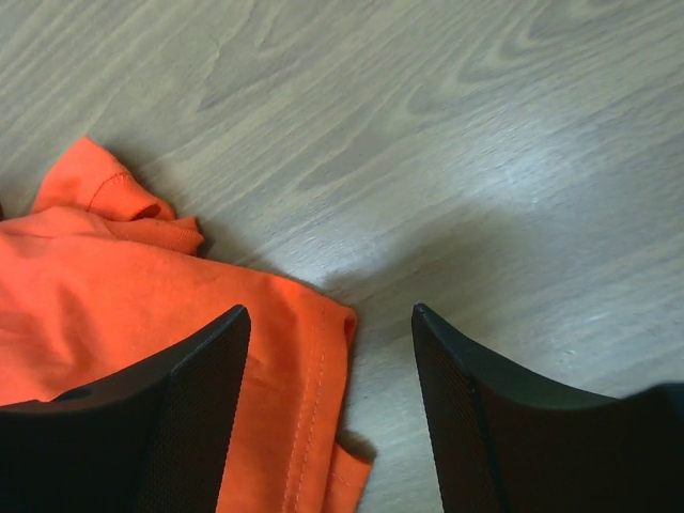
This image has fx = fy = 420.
Query: Is the gripper going to be short of the orange cloth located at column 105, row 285 even after moving 1 cm in the direction it points?
Result: Yes
Query: The orange cloth right of the gripper?
Result: No
